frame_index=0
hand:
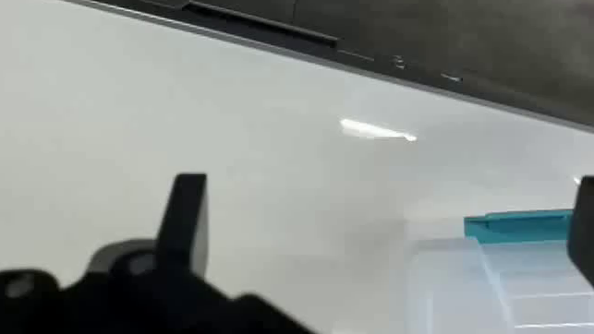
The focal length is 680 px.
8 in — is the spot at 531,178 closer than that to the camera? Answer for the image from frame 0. no
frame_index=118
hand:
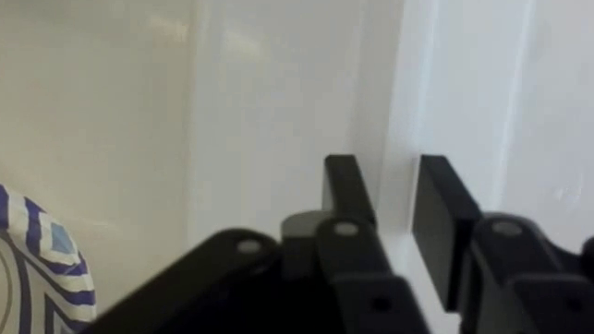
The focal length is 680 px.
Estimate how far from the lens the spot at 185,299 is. about 4 in
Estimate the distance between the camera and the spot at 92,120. about 11 in
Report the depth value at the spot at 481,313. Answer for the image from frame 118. about 5 in
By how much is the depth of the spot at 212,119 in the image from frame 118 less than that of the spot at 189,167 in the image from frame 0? 6 in
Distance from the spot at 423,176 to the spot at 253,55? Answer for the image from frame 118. about 6 in
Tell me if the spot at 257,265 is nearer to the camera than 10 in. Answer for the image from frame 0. no
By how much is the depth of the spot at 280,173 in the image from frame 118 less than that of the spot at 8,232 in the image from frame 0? 5 in
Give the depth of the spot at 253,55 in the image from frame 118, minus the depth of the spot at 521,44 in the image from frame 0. -33 in
